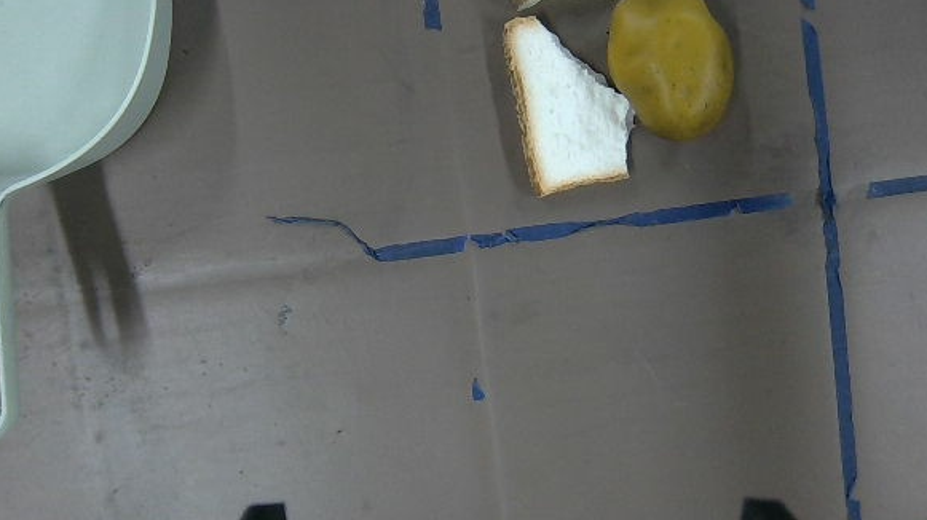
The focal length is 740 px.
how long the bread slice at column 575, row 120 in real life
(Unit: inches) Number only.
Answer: 3.4
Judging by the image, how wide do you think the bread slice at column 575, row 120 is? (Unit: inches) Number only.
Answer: 2.4
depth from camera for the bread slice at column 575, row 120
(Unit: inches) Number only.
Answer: 17.9
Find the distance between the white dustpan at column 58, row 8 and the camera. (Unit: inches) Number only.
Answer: 17.6
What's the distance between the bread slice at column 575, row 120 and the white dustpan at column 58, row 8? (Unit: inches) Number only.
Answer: 12.6
